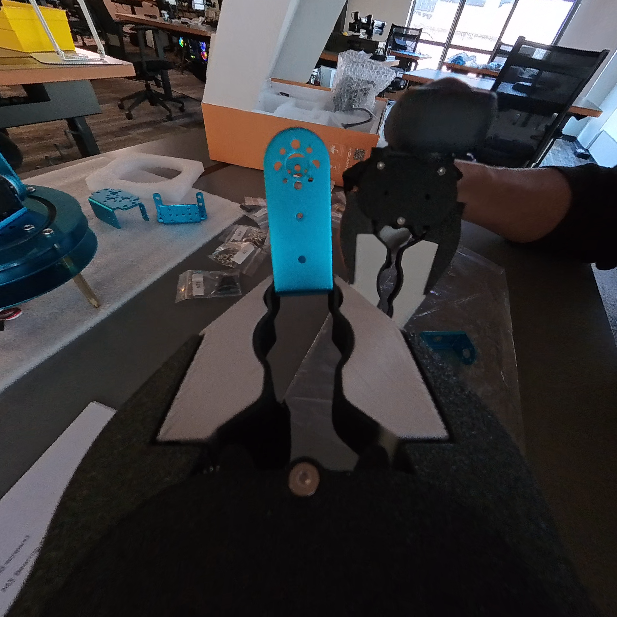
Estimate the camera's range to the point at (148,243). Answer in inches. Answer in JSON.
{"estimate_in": 12.0}

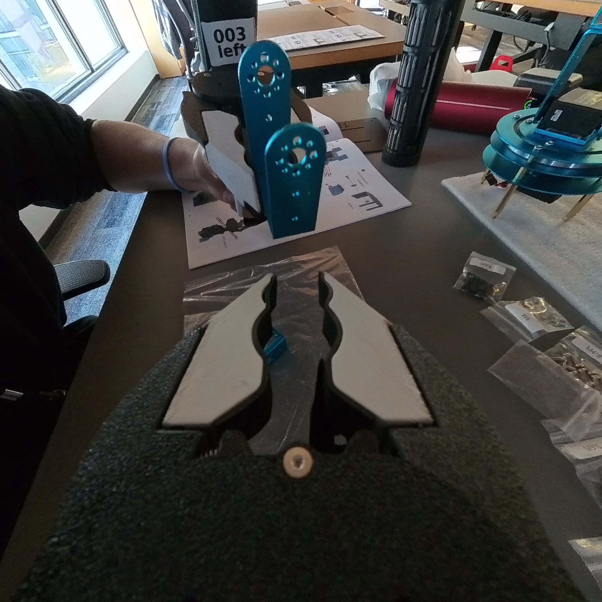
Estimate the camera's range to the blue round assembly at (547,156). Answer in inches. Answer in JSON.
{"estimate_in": 8.9}

